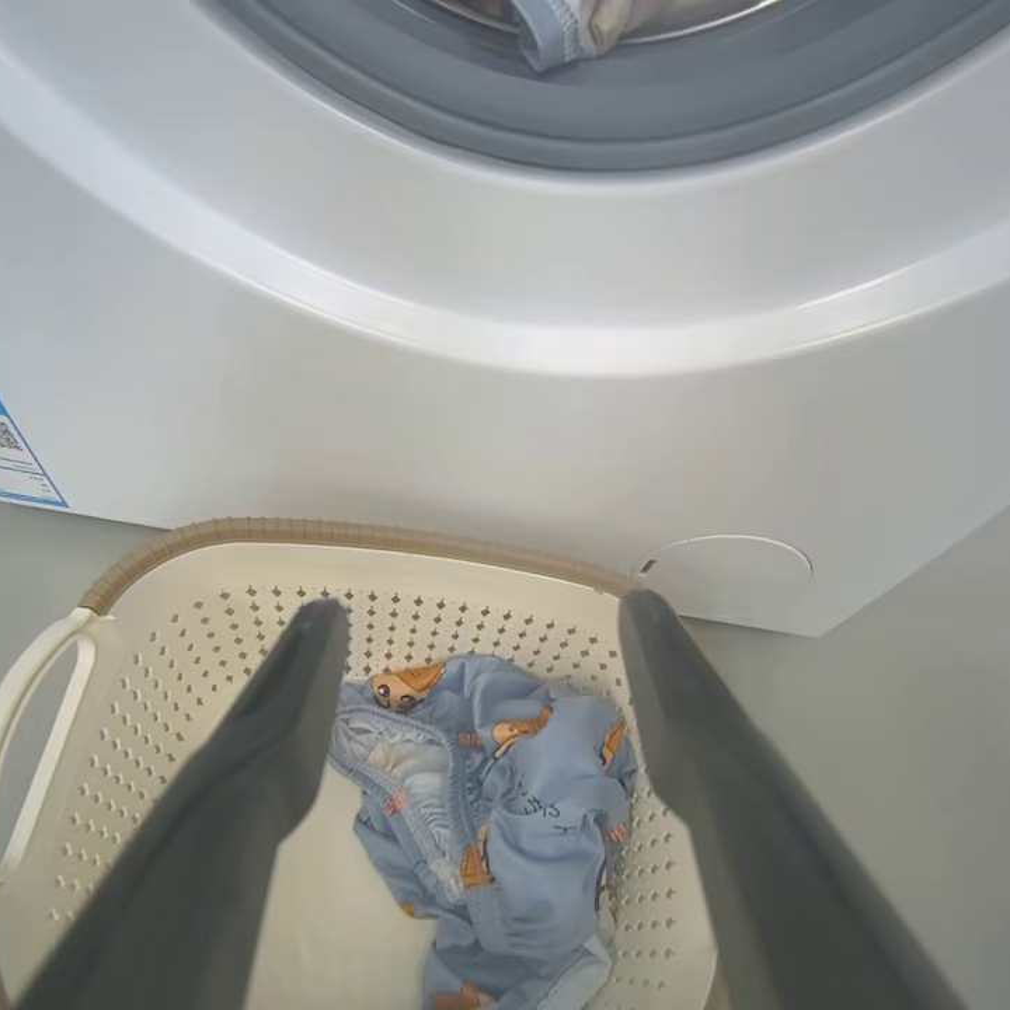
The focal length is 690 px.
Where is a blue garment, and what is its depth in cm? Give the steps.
Location: (504, 800)
Endpoints: (354, 831), (627, 831)
Apparent size = 627 - 354 = 273 px
Actual size ≈ 14.7 cm
Distance = focal length · actual size / apparent size = 690 · 14.7 / 273 = 37.2 cm
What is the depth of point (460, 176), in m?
0.250
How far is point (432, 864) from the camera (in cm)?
36.1
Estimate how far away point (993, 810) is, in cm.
46.0
